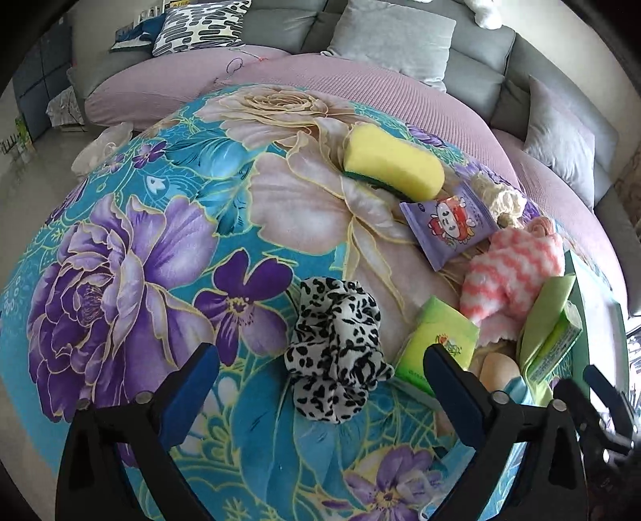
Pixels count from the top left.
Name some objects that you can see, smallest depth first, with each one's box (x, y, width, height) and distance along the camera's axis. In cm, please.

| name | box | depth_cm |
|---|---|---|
| leopard print scrunchie | [285, 277, 109, 147] | 10.5 |
| pink striped cloth | [459, 218, 105, 120] | 14.3 |
| green packet | [392, 296, 87, 112] | 14.3 |
| purple snack packet | [400, 182, 100, 89] | 18.4 |
| yellow sponge | [344, 124, 101, 78] | 19.4 |
| pink striped cloth | [201, 54, 317, 132] | 39.9 |

